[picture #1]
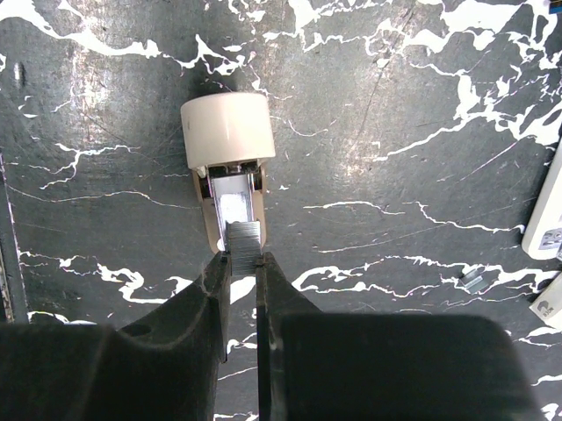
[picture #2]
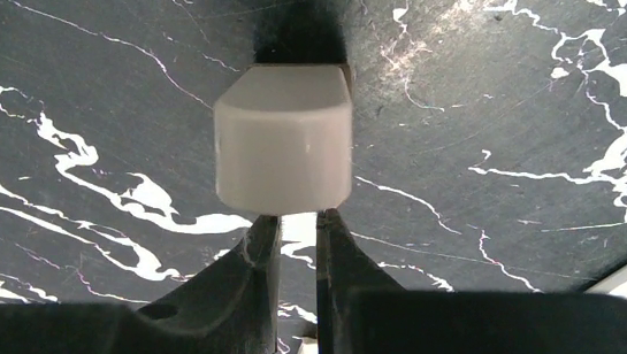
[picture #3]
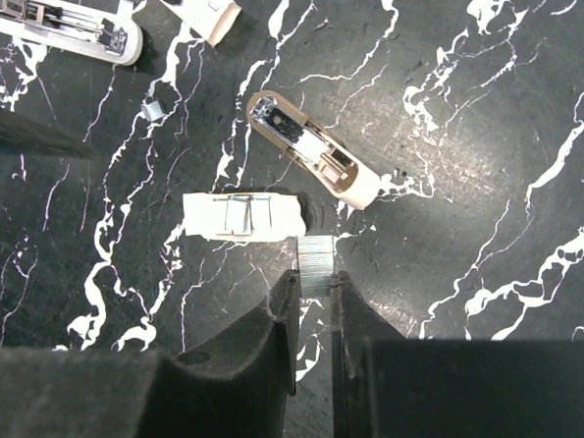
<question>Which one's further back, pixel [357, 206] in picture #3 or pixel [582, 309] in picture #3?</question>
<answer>The farther one is pixel [582, 309] in picture #3.</answer>
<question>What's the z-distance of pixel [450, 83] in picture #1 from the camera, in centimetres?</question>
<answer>Approximately 17 centimeters.</answer>
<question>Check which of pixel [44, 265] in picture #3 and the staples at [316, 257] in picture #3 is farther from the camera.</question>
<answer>Pixel [44, 265] in picture #3.</answer>
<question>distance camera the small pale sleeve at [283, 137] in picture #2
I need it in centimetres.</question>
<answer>It's roughly 10 centimeters from the lens.</answer>
